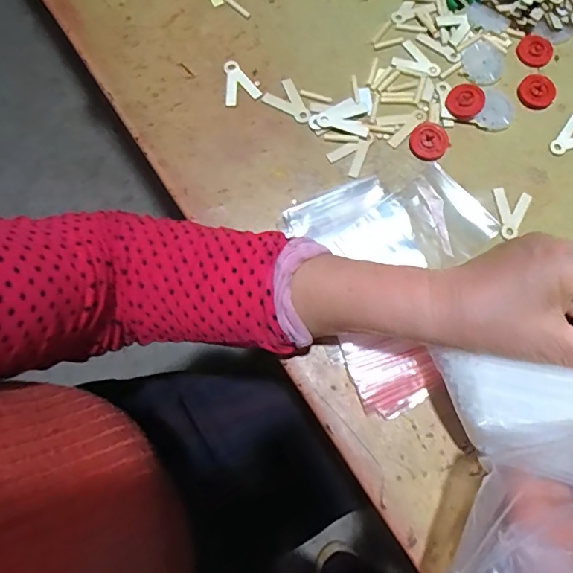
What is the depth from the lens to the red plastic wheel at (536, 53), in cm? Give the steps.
Opposite edges: (515, 51), (553, 51)
Real size parallel to the image plane ≈ 3.6 cm
Apparent size = 553 - 515 = 38 px
Focal length ≈ 470 px
Distance from the camera = focal length * real size / apparent size = 470 * 3.6 / 38 = 44.5 cm
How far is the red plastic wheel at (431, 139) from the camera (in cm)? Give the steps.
Opposite edges: (408, 141), (449, 141)
Real size parallel to the image plane ≈ 3.6 cm
Apparent size = 449 - 408 = 41 px
Distance from the camera = focal length * real size / apparent size = 470 * 3.6 / 41 = 41.3 cm
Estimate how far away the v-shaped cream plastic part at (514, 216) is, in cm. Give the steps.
Opposite edges: (503, 188), (504, 239)
Real size parallel to the image plane ≈ 4.2 cm
Apparent size = sqrt((504 - 503)^2 + (239 - 188)^2) = 51 px
Distance from the camera = focal length * real size / apparent size = 470 * 4.2 / 51 = 38.7 cm
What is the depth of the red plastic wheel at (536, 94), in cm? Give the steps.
Opposite edges: (516, 91), (556, 91)
Real size parallel to the image plane ≈ 3.6 cm
Apparent size = 556 - 516 = 40 px
Distance from the camera = focal length * real size / apparent size = 470 * 3.6 / 40 = 42.3 cm
